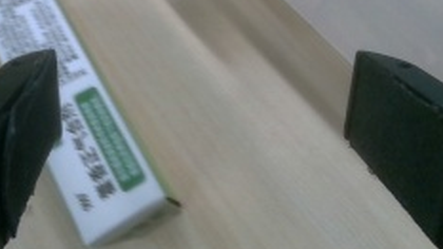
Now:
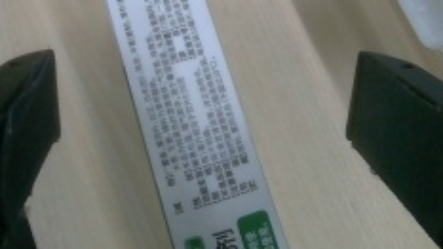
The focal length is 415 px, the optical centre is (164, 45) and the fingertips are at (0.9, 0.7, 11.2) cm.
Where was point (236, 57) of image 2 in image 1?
[127, 49]
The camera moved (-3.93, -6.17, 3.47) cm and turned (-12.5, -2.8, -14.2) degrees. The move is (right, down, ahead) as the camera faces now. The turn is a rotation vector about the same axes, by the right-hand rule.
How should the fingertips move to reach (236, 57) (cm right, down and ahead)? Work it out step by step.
Match in image 1: (127, 49)
Lens distortion: small
Corrected for the turn = (127, 49) rotated by (12.5, 2.8, 14.2) degrees = (158, -49)
Parallax in y = -49 - 57 = -106 px
Pixels from centre = -49 - 45 = -94 px
Depth = (focal length * move down - pixels from centre * move ahead) / parallax = (415 * (-6.17) - (-94) * 3.47) / (-106) = (-2560.55 - (-326.18)) / (-106) = -2234.37 / (-106) = 21.1 cm
Right of the camera = (x - centre x) * depth / focal length = (236 - 164) * 21.1 / 415 = 3.7 cm
Down from the camera = (y - centre y) * depth / focal length = (57 - 45) * 21.1 / 415 = 0.6 cm
From the fingertips = (right, down, depth) - fingertips = (3.7, 0.6, 21.1) - (0.9, 0.7, 11.2) = (2.8, -0.1, 9.9) cm
Between the fingers? no
